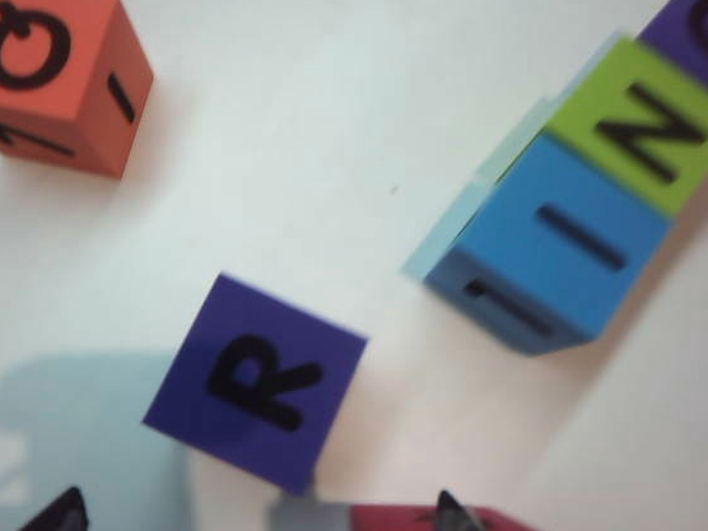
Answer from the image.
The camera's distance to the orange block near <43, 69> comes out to 7.6 inches.
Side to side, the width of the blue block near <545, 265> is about 2.0 inches.
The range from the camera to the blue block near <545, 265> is 7.2 inches.
